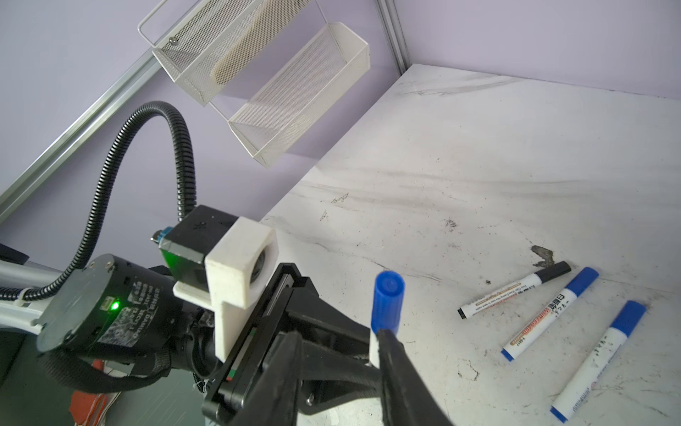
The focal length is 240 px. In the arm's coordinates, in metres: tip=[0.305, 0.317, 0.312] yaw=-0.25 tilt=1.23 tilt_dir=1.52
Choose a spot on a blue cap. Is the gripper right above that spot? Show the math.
Blue cap: at (388, 289)
Going straight down, the gripper lands at: (451, 395)
Gap right in the picture ~ 0.025 m (measured parallel to the ground, though from here the point appears left of the landing spot)
Gap up in the picture ~ 0.017 m
Picture right, in the arm's axes = (cos(yaw), sin(yaw)) = (cos(-0.25), sin(-0.25)) = (0.969, -0.247)
Picture up, in the arm's axes = (-sin(yaw), cos(yaw)) = (0.247, 0.969)
Move = gap right * picture right + gap up * picture up = 0.025 * (0.969, -0.247) + 0.017 * (0.247, 0.969) = (0.028, 0.010) m
Target = tip + move = (0.305, 0.317) + (0.028, 0.010) = (0.333, 0.327) m
Length of the move = sqrt(0.028**2 + 0.010**2) = 0.030 m
Lined up (within 0.02 m)? 0.030 >= 0.02, so no
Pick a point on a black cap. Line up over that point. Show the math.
Black cap: at (561, 268)
Going straight down, the gripper lands at: (451, 395)
Gap right in the picture ~ 0.163 m
Gap up in the picture ~ 0.108 m
Picture right, in the arm's axes = (cos(yaw), sin(yaw)) = (cos(-0.25), sin(-0.25)) = (0.969, -0.247)
Picture up, in the arm's axes = (-sin(yaw), cos(yaw)) = (0.247, 0.969)
Move = gap right * picture right + gap up * picture up = 0.163 * (0.969, -0.247) + 0.108 * (0.247, 0.969) = (0.185, 0.064) m
Target = tip + move = (0.305, 0.317) + (0.185, 0.064) = (0.490, 0.381) m
Length of the move = sqrt(0.185**2 + 0.064**2) = 0.196 m
Already lined up (within 0.02 m)? 0.196 >= 0.02, so no
